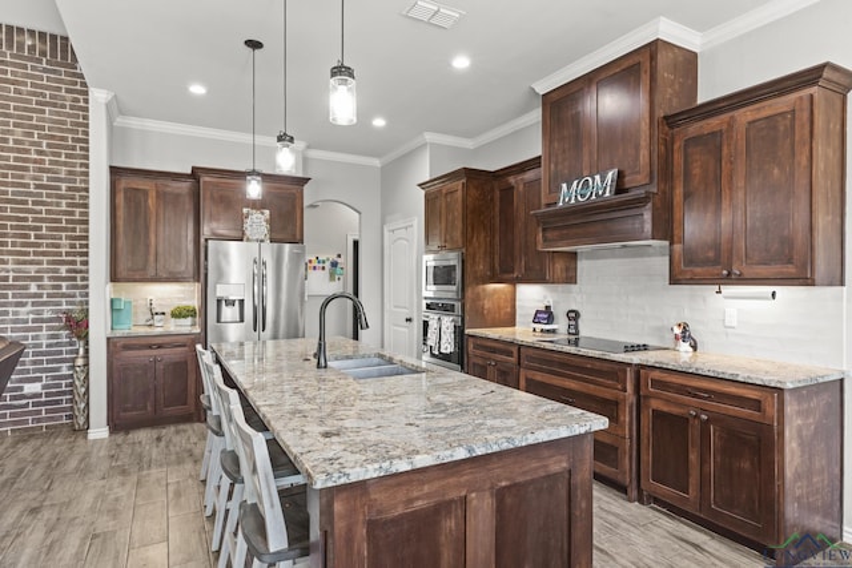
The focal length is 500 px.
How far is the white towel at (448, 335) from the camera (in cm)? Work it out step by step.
Opposite edges: (447, 316), (447, 353)
Physical span ~ 35.6 cm
Span in pixels = 353 - 316 = 37 px
Distance from the camera = focal length * physical span / span in pixels = 500 * 35.6 / 37 = 481.1 cm
